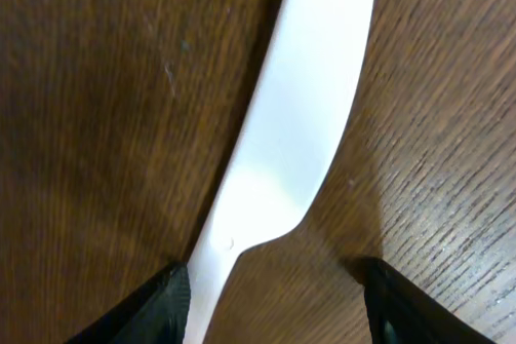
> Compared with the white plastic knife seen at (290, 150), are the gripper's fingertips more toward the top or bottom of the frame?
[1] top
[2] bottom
2
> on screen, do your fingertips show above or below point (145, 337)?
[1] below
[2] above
2
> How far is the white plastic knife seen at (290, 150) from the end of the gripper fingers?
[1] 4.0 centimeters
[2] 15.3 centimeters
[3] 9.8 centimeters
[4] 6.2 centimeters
1
